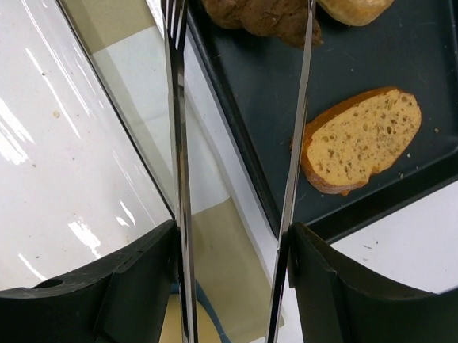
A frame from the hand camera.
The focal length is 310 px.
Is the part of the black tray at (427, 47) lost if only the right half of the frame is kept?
no

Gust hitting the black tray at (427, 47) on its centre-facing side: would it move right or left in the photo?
right

